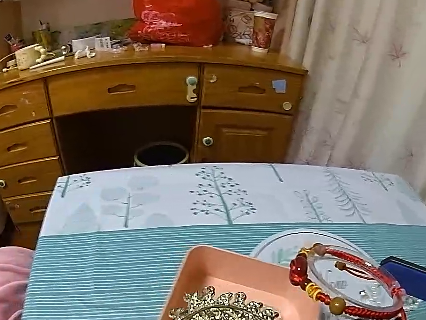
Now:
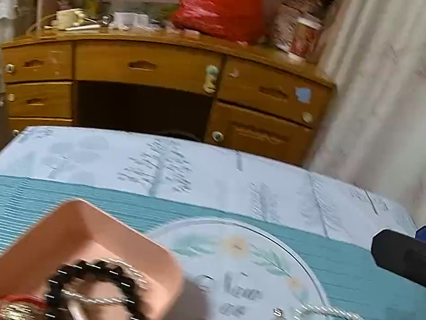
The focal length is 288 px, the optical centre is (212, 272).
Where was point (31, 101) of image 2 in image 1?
[11, 148]
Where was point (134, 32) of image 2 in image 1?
[101, 56]
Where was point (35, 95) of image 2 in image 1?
[14, 141]
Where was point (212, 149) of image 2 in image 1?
[249, 166]
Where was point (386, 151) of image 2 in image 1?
[372, 127]
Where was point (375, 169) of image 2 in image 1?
[365, 145]
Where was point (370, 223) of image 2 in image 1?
[386, 200]
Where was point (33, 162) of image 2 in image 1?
[93, 215]
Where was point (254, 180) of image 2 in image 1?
[295, 187]
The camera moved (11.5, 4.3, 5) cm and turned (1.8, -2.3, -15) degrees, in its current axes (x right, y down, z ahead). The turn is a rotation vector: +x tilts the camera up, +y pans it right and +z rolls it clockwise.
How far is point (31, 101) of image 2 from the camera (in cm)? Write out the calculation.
In image 1: (11, 148)
Lens distortion: too large to triangulate
Depth ≈ 77.1 cm
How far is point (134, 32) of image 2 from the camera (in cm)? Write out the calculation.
In image 1: (101, 56)
Lens distortion: too large to triangulate
Depth ≈ 64.3 cm
